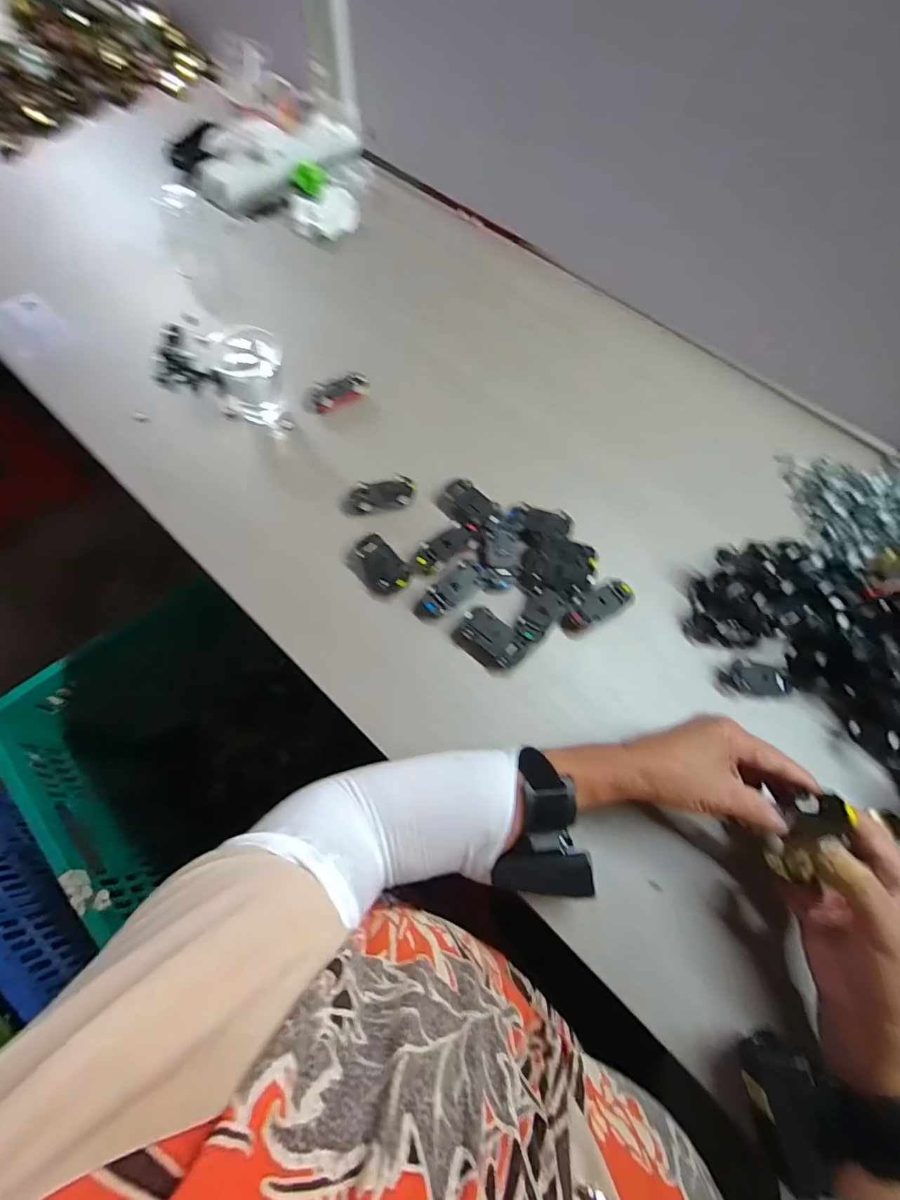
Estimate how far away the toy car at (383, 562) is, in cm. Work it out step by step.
Opposite edges: (356, 543), (401, 590)
Real span ≈ 6.2 cm
Span in pixels = √((401 − 356)² + (590 − 543)²) = 65 px
Focal length ≈ 490 px
Distance = focal length × real span / span in pixels = 490 × 6.2 / 65 = 46.7 cm
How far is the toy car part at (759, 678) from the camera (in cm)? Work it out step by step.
Opposite edges: (716, 672), (794, 686)
Real span ≈ 7.2 cm
Span in pixels = √((794 − 716)² + (686 − 672)²) = 79 px
Distance = focal length × real span / span in pixels = 490 × 7.2 / 79 = 44.7 cm
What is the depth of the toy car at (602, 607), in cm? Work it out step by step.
Opposite edges: (561, 628), (629, 586)
Real span ≈ 7.6 cm
Span in pixels = √((629 − 561)² + (628 − 586)²) = 80 px
Distance = focal length × real span / span in pixels = 490 × 7.6 / 80 = 46.5 cm
